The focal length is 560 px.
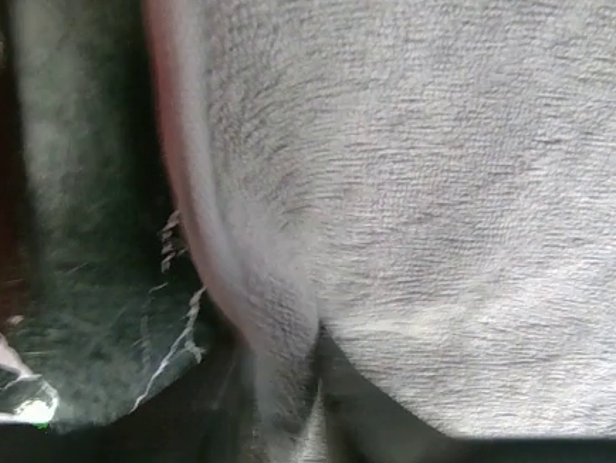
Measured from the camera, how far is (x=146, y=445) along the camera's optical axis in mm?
68

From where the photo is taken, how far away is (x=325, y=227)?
5.11 inches

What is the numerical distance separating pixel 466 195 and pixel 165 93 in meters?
0.072

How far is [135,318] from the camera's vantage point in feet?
0.459

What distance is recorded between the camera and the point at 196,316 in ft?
0.474

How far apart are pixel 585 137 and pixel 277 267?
79 millimetres

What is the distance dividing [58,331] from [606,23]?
14.6cm

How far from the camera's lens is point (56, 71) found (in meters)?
0.112

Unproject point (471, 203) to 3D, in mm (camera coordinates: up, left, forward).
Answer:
(6, -39, 134)

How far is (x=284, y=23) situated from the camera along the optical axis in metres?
0.113

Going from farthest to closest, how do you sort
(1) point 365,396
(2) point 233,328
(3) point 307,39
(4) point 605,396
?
(4) point 605,396 > (2) point 233,328 > (3) point 307,39 > (1) point 365,396

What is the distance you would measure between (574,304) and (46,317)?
139mm

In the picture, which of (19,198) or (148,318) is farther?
(148,318)

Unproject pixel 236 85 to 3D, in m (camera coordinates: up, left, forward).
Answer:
(0.030, 0.015, 0.116)

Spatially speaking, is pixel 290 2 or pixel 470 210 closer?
pixel 290 2

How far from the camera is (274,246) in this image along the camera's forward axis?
12.8 cm

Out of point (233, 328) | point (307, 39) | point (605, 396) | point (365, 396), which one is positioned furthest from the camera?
point (605, 396)

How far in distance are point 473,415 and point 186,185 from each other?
0.106 meters

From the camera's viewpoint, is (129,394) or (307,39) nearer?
(307,39)

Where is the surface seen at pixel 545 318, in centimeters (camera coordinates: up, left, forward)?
(-2.4, -6.5, 15.2)

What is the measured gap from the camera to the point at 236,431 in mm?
103

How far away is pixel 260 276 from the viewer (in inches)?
5.05

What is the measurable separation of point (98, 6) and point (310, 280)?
2.89 inches
